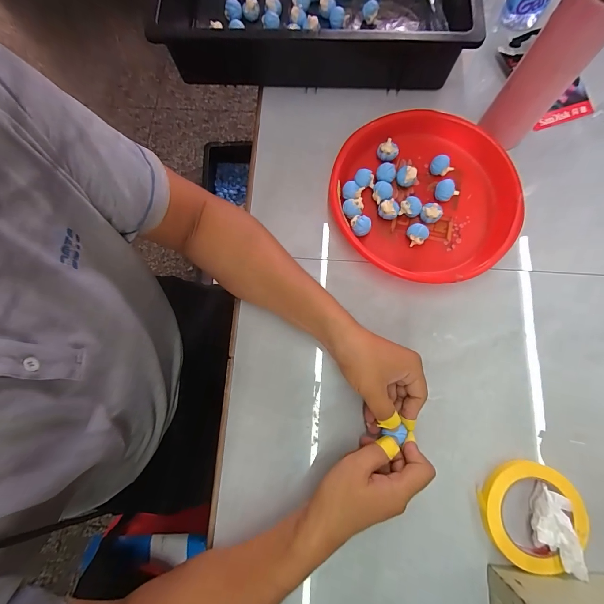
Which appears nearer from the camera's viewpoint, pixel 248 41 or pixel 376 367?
pixel 376 367

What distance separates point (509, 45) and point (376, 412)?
0.585 m

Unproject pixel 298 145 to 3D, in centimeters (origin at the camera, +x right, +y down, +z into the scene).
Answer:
(-0.5, -24.9, 50.5)

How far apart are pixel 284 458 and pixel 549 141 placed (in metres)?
0.584

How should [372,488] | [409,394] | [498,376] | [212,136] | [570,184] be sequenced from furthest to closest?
[212,136], [570,184], [498,376], [409,394], [372,488]

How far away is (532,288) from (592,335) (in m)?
0.096

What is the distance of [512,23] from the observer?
0.519 m

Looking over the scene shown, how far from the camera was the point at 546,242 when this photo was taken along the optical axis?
0.442 meters

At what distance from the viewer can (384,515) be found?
1.022 ft

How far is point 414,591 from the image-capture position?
0.358m

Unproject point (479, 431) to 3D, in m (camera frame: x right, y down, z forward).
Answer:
(0.219, 0.159, 0.392)

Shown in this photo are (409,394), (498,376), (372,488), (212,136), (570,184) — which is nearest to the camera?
(372,488)

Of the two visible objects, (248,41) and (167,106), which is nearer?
(248,41)

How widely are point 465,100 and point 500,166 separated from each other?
307 millimetres

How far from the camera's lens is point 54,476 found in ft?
0.888

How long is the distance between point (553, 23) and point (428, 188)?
0.200 meters

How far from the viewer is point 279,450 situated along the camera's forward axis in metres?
0.395

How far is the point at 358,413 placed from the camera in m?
0.400

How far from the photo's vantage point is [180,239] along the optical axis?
1.281 feet

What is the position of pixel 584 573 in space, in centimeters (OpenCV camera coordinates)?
(29.6, 28.5, 33.4)

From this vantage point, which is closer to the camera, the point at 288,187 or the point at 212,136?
the point at 288,187

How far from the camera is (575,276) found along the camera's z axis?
0.437 meters

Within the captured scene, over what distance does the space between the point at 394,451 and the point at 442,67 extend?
520 millimetres
